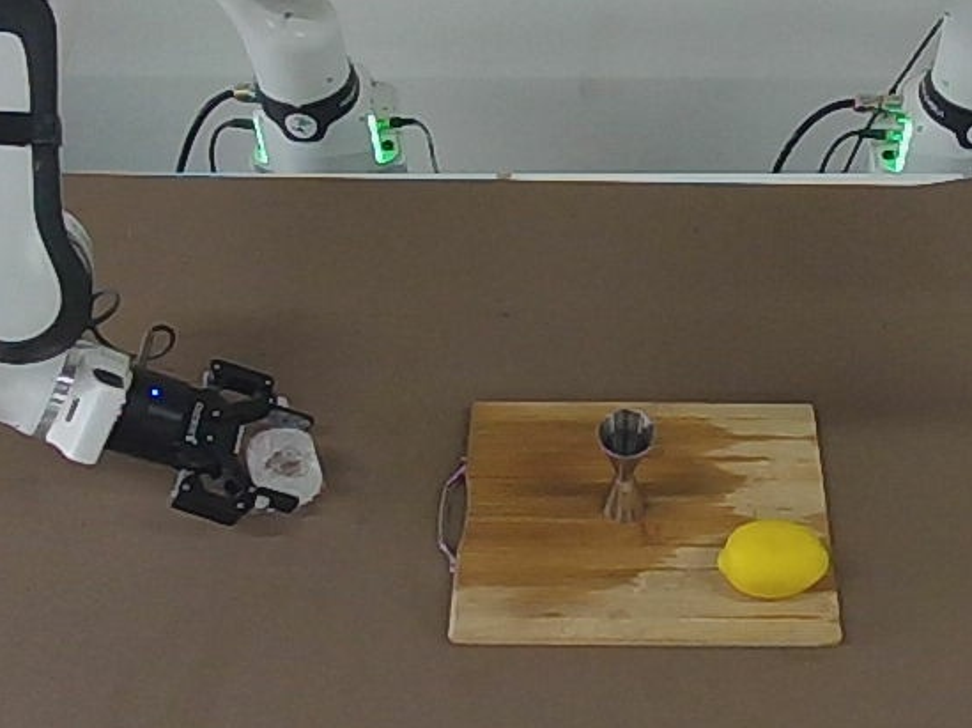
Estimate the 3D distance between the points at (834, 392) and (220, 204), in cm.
70.7
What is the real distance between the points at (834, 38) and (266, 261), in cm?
110.8
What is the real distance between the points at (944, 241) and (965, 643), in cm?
47.0
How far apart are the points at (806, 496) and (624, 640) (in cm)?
21.4
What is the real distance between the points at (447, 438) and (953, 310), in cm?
54.0
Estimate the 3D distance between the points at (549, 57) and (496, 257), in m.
0.820
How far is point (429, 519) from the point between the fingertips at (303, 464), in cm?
12.8
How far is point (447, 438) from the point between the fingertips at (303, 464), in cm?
13.3
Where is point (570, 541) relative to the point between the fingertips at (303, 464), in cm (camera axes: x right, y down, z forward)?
24.7, 6.4, -4.2
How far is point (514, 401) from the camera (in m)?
1.049
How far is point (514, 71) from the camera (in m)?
1.912
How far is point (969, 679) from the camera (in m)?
0.903
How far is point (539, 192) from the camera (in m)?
1.240
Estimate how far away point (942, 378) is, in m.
1.087
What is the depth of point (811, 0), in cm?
179.7
